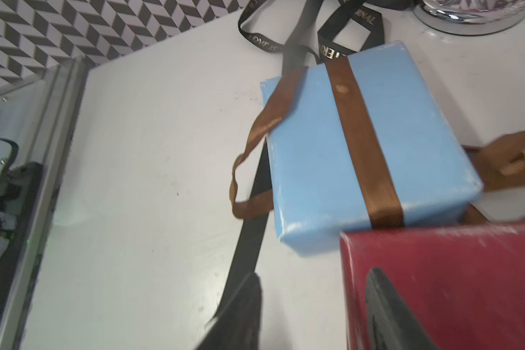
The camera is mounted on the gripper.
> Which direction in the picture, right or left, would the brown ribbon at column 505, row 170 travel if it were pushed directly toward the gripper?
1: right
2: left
2
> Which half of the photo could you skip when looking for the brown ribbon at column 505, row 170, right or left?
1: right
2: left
2
